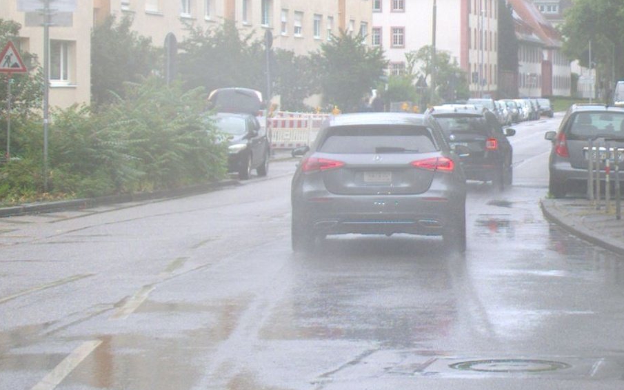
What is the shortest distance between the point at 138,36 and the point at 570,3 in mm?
54249

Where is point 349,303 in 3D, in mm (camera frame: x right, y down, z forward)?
(365, 1049, 23085)

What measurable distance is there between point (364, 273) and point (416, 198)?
2.92ft

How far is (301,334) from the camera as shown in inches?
909

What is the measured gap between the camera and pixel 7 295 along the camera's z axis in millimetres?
18882

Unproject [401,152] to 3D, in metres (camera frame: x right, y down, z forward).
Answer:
(0.87, -0.41, 23.01)

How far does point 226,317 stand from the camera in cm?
2297

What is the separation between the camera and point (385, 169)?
23.1m

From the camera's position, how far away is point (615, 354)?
75.0ft

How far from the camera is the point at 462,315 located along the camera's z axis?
75.6 feet

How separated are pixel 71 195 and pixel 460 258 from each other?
16.1 metres

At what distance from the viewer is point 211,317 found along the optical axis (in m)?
23.0

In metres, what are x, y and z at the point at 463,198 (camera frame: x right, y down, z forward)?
(1.47, 0.04, 23.04)

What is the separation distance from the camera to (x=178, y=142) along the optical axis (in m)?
44.8

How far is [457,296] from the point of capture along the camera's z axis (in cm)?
2302

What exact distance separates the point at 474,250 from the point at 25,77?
36860 millimetres
